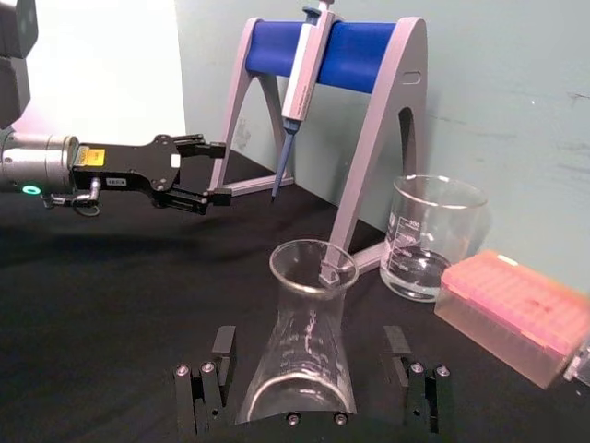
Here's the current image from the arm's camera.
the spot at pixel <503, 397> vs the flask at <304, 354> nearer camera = the flask at <304, 354>
